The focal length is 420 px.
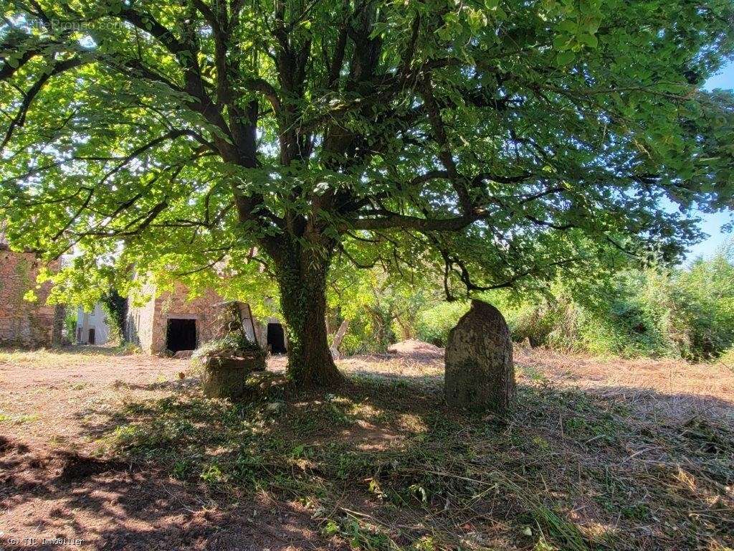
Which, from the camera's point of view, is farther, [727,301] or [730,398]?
[727,301]

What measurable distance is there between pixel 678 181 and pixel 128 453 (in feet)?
25.0

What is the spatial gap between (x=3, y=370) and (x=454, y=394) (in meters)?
11.5

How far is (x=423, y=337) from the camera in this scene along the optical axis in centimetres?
2222

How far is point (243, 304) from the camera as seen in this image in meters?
8.98

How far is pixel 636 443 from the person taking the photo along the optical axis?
5539 millimetres

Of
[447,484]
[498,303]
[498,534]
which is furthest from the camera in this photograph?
[498,303]

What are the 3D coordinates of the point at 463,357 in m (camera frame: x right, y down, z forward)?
(1.50, 1.28, 6.56)

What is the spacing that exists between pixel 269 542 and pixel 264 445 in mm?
2055

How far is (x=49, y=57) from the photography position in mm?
4672

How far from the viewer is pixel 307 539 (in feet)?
11.1

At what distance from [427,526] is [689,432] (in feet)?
14.8

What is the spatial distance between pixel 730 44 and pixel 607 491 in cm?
500

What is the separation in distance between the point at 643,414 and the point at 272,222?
6.83 metres

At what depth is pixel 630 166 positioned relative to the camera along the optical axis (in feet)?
18.7

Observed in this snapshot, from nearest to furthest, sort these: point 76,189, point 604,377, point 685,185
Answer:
1. point 685,185
2. point 76,189
3. point 604,377

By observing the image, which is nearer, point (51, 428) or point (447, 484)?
point (447, 484)

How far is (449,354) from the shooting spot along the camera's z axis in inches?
264

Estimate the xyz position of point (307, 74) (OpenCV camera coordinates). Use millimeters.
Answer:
(-1070, -3639, 7625)

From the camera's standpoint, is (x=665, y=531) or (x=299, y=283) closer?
(x=665, y=531)

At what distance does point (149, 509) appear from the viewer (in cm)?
371

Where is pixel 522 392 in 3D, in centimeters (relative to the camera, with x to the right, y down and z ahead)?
(308, 230, 833)

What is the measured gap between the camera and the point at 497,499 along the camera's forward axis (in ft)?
13.3
